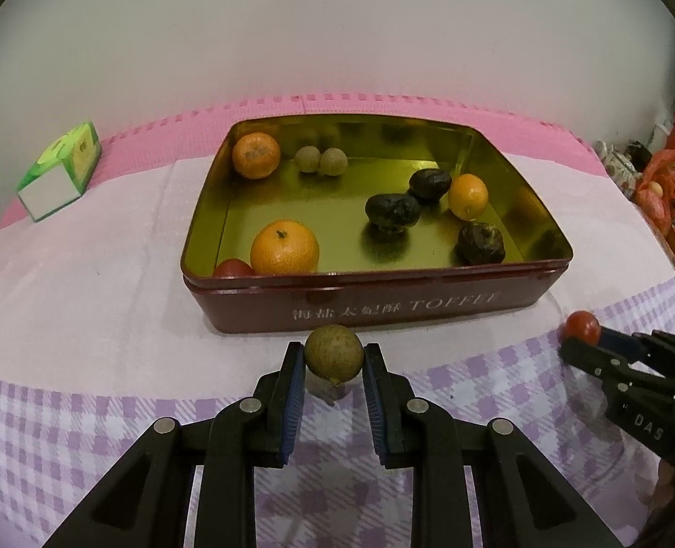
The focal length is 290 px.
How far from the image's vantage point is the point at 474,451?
0.062 meters

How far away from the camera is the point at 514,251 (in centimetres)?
20.6

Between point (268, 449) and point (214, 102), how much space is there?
1.488 ft

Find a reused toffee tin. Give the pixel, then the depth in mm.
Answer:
(424, 308), 152 mm

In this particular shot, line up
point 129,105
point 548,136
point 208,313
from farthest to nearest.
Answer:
point 548,136
point 129,105
point 208,313

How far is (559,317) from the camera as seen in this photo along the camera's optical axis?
170mm

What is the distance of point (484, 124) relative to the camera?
366 mm

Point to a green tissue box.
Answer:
(59, 176)

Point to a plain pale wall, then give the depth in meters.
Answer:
[331, 32], 0.301 meters

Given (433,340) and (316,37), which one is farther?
(316,37)

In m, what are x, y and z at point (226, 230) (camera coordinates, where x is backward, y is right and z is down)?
(-0.203, -0.084, -0.033)

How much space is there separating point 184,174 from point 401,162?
0.724 ft

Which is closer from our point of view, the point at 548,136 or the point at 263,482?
the point at 263,482

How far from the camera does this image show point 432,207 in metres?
0.230

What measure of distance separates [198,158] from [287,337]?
0.761ft

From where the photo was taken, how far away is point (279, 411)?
0.077m

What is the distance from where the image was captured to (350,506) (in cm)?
10.3

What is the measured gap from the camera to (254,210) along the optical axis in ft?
0.710

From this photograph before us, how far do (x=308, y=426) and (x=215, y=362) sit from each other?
2.45 inches

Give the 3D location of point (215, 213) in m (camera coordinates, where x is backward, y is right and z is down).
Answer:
(-0.179, -0.083, -0.042)
